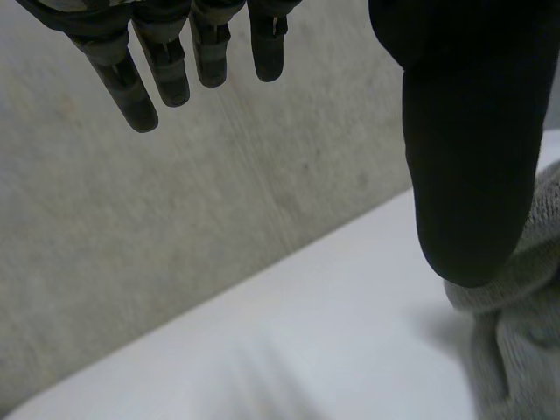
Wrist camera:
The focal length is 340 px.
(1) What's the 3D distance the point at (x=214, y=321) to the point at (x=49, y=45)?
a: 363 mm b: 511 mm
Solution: b
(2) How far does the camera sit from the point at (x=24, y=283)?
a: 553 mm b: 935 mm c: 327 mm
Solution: a
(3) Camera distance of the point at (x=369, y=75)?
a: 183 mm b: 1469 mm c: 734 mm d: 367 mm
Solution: c
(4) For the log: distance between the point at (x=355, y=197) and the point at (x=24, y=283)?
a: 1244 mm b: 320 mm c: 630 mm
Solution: c
